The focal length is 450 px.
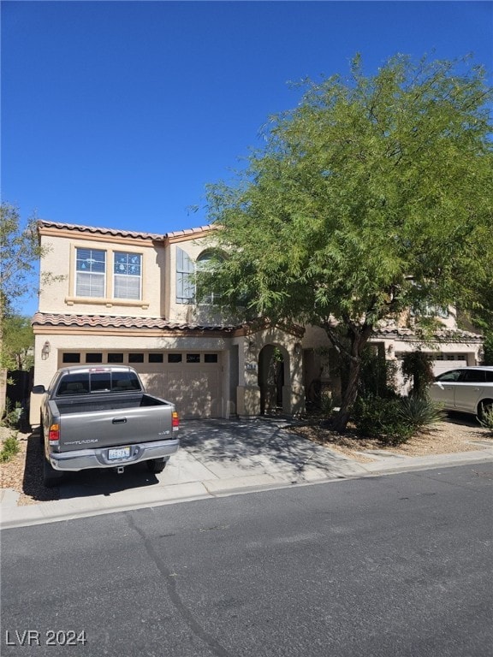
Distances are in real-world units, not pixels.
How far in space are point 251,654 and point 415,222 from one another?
22.8 feet

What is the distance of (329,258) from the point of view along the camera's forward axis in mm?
8195

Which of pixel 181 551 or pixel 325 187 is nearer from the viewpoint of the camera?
pixel 181 551

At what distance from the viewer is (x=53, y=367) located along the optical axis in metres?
12.5

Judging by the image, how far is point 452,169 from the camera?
28.5ft

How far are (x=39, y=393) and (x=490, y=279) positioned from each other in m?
9.95

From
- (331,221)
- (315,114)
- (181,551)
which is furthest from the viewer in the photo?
(315,114)

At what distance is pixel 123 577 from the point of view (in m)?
4.49

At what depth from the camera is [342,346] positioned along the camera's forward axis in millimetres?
12367

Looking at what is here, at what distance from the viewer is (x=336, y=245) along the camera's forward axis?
25.9 ft

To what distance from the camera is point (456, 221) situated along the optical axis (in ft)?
26.3

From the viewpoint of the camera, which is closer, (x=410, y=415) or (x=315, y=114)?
(x=315, y=114)

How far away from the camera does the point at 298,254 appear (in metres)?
8.12

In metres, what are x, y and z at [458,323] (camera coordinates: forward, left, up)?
(12.02, -5.61, 0.12)

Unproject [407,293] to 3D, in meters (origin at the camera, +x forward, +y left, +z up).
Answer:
(9.70, -3.45, 0.74)

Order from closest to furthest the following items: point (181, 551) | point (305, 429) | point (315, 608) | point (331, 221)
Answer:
point (315, 608) → point (181, 551) → point (331, 221) → point (305, 429)

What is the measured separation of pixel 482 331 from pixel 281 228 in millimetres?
15123

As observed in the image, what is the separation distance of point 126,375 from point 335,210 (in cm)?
541

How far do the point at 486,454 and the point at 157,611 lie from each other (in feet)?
31.5

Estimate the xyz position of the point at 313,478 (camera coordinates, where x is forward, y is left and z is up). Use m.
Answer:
(8.76, -1.30, -2.90)

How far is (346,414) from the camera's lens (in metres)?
12.6

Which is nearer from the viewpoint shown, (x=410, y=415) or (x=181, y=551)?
(x=181, y=551)

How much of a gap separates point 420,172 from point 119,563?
8.25 metres
